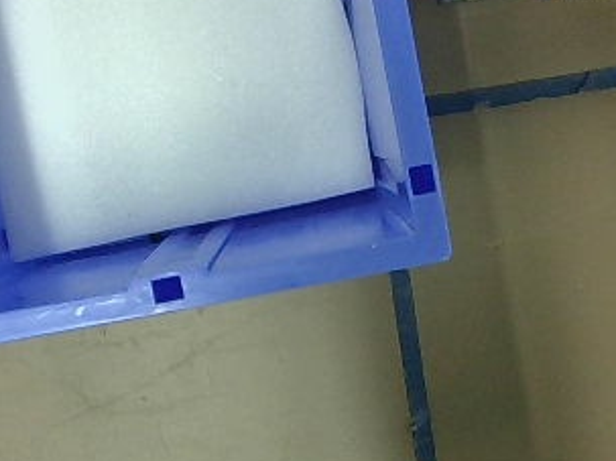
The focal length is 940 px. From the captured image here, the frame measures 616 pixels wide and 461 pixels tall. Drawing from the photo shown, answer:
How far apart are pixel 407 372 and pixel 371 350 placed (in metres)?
0.022

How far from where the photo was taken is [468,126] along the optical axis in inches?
18.33

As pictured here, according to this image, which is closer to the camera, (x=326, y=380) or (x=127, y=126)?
(x=127, y=126)

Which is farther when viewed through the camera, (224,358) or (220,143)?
(224,358)

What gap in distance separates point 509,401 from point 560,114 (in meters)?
0.147

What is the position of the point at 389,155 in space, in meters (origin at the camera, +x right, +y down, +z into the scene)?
(0.031, -0.029, 0.359)

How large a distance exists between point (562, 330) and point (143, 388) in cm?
21.6

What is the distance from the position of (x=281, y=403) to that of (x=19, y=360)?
137 mm

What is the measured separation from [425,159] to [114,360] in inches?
9.11

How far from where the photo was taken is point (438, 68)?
46.2 cm

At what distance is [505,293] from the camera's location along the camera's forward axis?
476 mm

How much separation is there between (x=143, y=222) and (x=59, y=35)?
9.2 centimetres

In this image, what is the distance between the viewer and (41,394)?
48.4 centimetres

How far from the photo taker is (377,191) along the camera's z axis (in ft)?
1.407

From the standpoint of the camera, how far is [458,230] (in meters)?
0.472

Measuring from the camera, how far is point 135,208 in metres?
0.433

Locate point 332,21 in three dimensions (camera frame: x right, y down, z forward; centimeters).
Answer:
(1.1, -9.5, 42.5)

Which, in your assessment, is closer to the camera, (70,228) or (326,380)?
(70,228)

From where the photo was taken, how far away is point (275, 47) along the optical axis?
0.426 meters

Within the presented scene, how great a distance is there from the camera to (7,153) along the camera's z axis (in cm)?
43.0

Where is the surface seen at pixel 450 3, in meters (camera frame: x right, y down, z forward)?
(0.069, -0.111, 0.458)
